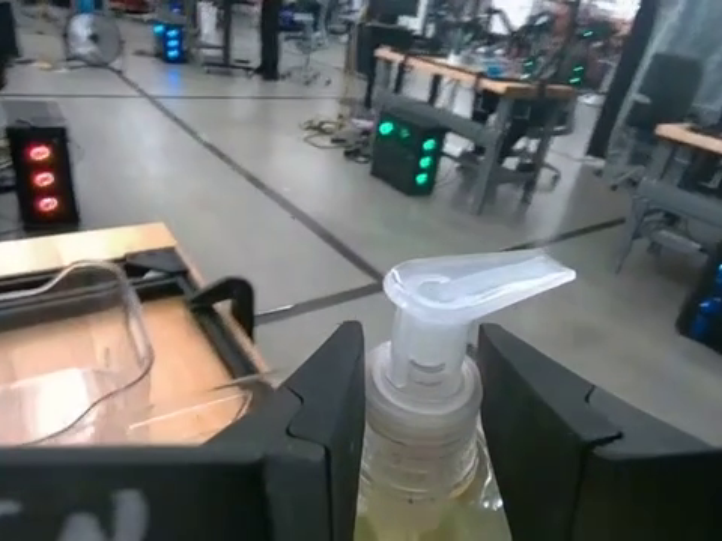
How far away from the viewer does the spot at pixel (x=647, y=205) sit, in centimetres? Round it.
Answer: 268cm
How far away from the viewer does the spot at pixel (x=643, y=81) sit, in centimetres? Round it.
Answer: 391cm
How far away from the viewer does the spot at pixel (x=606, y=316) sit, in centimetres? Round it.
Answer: 238cm
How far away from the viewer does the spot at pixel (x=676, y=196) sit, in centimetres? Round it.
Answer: 252cm
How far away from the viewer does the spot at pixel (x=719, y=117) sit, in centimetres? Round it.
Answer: 265cm
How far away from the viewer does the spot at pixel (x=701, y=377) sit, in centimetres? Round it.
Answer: 204cm
